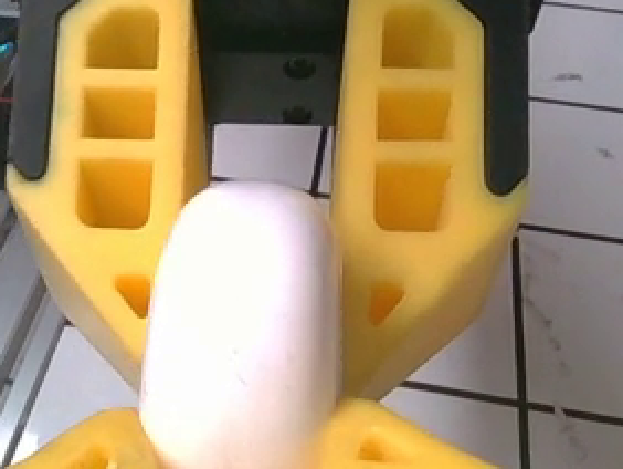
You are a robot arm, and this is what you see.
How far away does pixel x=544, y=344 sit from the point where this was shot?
About 0.403 m from the camera.
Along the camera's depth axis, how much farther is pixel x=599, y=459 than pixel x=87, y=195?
It's 0.246 m deeper.
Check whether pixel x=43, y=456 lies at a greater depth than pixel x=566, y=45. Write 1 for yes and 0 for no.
0
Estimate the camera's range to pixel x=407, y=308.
I'd say 0.117 m.
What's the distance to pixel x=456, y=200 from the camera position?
About 0.122 m.
